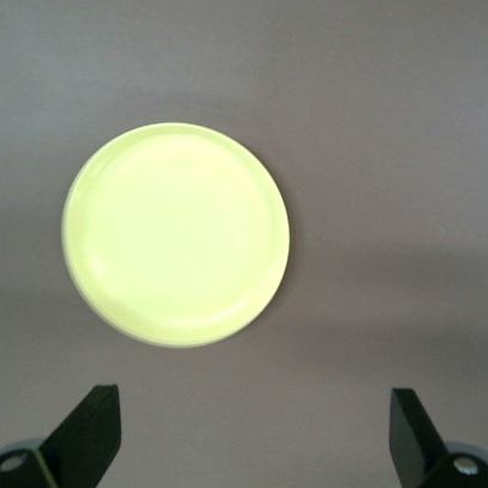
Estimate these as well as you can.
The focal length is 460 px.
How much is the width of the yellow plate at (x=177, y=233) in inches? A rough figure will do. Answer: It measures about 7 in.
What's the z-distance of the yellow plate at (x=177, y=233) from the camera in inches? A rough figure will do. Answer: Approximately 15 in.
